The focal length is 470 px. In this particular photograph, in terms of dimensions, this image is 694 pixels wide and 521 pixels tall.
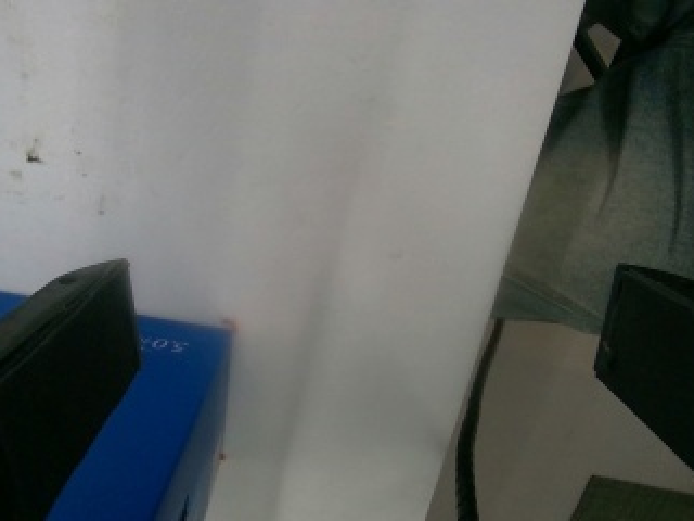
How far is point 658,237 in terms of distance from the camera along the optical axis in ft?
1.174

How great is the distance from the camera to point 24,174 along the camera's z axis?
0.237 metres

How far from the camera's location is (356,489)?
30.9 centimetres

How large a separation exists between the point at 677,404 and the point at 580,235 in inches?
12.43

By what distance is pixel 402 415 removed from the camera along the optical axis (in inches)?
11.48

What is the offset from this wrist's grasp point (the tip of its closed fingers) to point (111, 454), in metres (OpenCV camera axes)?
(-0.089, 0.063, 0.052)

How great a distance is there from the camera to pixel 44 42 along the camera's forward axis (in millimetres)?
217

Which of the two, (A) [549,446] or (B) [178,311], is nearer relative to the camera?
(B) [178,311]

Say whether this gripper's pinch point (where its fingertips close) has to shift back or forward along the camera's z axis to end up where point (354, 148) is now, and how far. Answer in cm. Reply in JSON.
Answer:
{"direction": "forward", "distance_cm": 12.6}

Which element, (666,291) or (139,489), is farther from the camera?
(139,489)

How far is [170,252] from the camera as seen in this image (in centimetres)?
25.4

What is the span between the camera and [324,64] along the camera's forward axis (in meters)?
0.227

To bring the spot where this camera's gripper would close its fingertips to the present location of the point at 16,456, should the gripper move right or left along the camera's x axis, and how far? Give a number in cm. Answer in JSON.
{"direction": "left", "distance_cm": 4.6}

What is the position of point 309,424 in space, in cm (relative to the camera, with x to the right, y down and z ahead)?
(-2.4, 10.2, 29.2)

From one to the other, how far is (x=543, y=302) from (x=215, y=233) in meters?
0.272

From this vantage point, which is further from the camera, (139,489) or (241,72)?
(241,72)

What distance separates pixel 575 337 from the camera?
3.250ft

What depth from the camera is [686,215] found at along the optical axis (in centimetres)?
35.6

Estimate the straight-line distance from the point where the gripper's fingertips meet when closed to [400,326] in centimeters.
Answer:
16.4

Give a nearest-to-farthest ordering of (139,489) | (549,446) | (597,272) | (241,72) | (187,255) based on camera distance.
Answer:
(139,489) → (241,72) → (187,255) → (597,272) → (549,446)

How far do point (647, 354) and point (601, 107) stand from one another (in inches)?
14.71

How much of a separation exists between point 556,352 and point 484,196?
0.862 m

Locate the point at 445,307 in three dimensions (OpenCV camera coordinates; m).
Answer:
(0.055, 0.026, 0.270)

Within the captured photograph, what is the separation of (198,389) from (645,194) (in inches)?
13.51

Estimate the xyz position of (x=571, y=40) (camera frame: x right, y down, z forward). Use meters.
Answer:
(0.106, -0.104, 0.229)

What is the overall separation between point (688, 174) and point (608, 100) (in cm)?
8.5

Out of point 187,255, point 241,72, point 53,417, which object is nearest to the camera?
point 53,417
